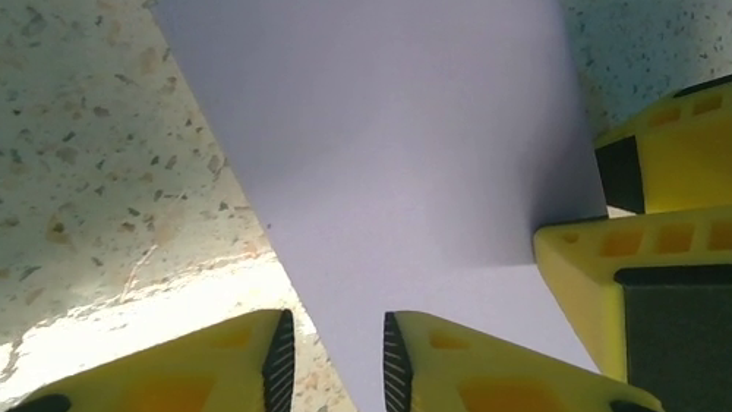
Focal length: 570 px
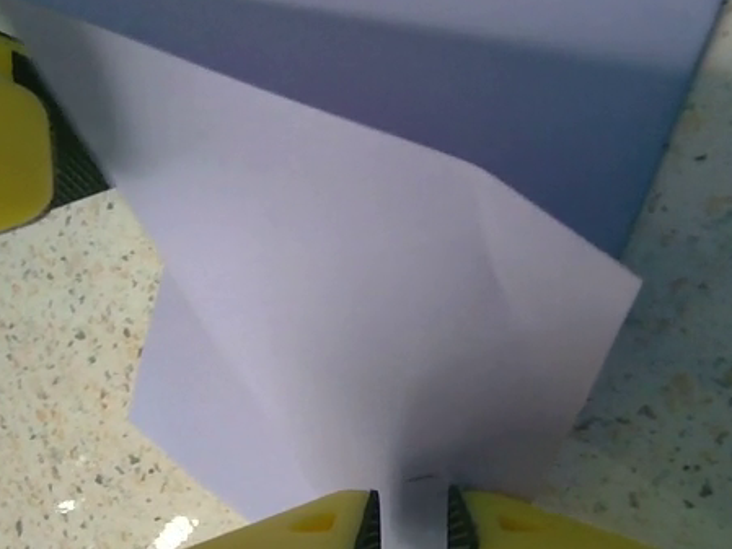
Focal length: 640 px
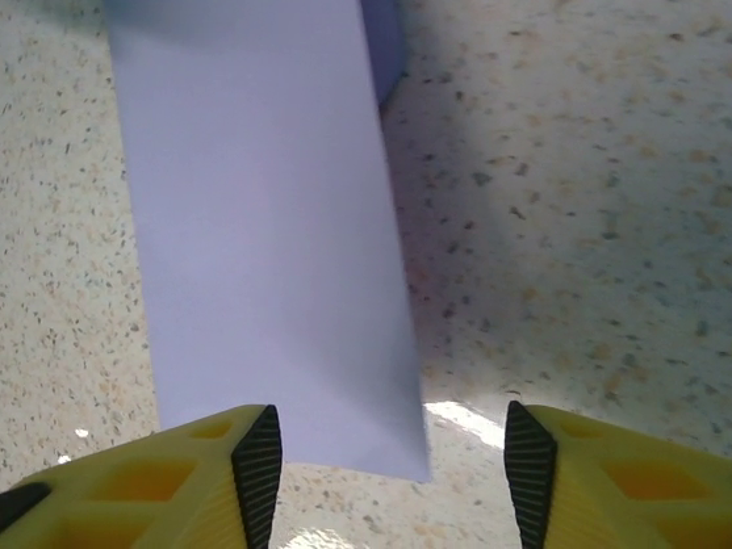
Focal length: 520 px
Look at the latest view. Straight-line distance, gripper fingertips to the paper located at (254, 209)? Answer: 2.8 in.
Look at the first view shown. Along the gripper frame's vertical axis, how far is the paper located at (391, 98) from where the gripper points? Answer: Up: 0.6 in.
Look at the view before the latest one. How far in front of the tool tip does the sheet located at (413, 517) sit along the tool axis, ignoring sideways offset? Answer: 0.7 in.
